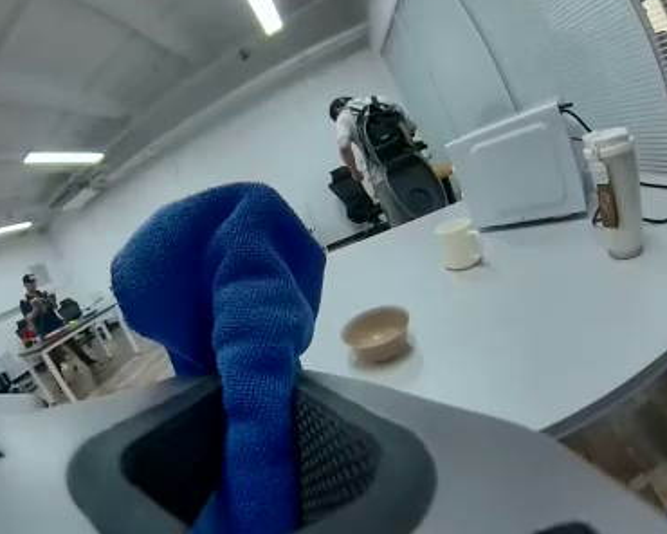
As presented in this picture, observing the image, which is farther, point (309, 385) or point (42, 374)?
point (42, 374)

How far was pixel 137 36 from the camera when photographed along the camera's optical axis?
198.1 cm

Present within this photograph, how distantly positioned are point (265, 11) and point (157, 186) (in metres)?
3.285

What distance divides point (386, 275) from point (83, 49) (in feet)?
12.334

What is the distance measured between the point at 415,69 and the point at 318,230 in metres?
2.407

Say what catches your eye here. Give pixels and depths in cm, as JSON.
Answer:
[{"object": "blue cloth", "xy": [235, 311], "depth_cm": 9.1}]

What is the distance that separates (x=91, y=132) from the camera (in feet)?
9.342

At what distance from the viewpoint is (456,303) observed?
51.2 cm

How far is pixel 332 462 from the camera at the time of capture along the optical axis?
0.250 feet

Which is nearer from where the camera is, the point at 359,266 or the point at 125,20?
the point at 359,266

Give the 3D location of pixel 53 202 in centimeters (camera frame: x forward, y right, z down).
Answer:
(331.7, -516.1, -109.6)

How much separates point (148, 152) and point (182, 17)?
218.4 cm

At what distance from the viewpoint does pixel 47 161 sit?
75.66 inches

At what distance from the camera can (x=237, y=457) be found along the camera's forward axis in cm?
8.3

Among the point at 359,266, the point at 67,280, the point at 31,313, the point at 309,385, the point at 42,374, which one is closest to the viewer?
the point at 309,385

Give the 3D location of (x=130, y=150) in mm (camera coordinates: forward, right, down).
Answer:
(3288, -3138, -1832)

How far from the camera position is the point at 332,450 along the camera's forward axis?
0.076 meters

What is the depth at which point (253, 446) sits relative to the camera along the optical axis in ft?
0.274
